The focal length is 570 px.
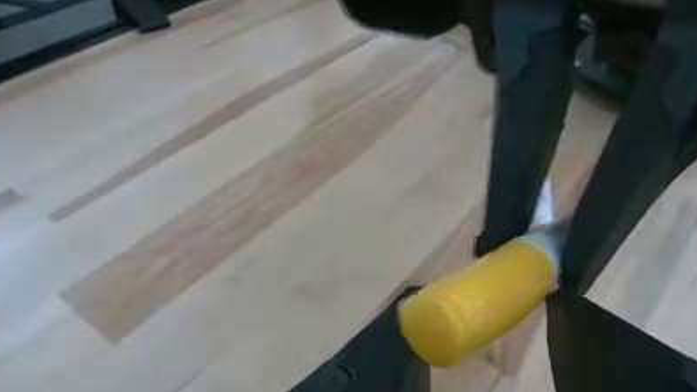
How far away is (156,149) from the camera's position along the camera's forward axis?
1.312 ft

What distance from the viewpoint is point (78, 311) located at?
1.032 feet

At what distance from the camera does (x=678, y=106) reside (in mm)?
102

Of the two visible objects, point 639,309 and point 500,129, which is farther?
point 639,309

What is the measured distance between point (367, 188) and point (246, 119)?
106 millimetres

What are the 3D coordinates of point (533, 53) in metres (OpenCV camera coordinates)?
(0.038, -0.029, 0.115)

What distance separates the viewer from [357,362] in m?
0.074

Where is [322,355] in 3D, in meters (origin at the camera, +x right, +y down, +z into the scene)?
(-0.013, 0.082, 0.299)

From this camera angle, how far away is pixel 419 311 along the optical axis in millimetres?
84

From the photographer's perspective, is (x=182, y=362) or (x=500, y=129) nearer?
(x=500, y=129)

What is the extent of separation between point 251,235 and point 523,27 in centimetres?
25.9

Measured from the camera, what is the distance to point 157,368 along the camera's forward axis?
29.3 cm

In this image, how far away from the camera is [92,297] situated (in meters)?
0.320

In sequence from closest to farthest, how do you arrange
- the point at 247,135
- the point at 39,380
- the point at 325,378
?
the point at 325,378 < the point at 39,380 < the point at 247,135

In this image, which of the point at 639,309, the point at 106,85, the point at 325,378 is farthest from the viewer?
the point at 106,85

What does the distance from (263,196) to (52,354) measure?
13.9 cm

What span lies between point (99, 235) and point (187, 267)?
5.6 centimetres

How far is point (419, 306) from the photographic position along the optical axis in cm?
8.4

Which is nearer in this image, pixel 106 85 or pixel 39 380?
pixel 39 380

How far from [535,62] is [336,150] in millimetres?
296

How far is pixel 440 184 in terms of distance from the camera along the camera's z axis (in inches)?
15.24

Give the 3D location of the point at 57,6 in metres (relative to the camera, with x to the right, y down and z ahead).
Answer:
(-0.833, -0.550, 1.810)

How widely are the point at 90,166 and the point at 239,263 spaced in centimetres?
12.3
